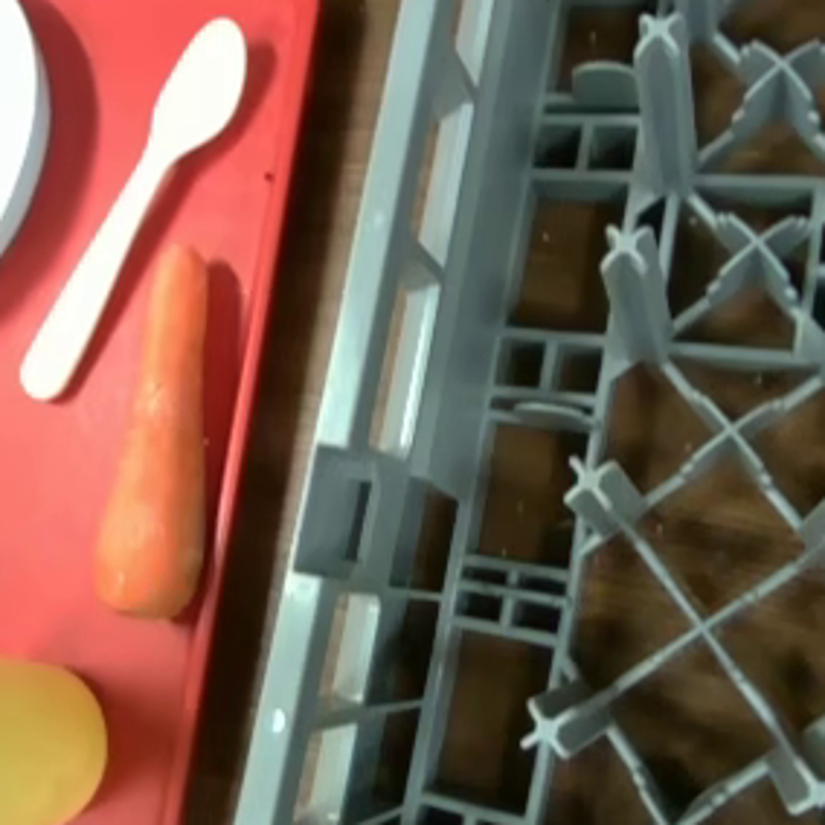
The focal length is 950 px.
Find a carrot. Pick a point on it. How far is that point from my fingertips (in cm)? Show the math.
Where the fingertips would meet: at (374, 788), depth ≈ 9.5 cm
Carrot: at (149, 541), depth ≈ 30.1 cm
Ahead = object depth − fingertip depth = 30.1 − 9.5 = 20.6 cm
Right of the fingertips ≈ -7.2 cm
Down from the fingertips ≈ -0.3 cm
Total distance = √(ahead² + right² + down²) = √(20.6² + (-7.2)² + (-0.3)²) = 21.8 cm
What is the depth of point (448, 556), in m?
0.284
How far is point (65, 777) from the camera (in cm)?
30.2
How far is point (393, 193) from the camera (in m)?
0.219
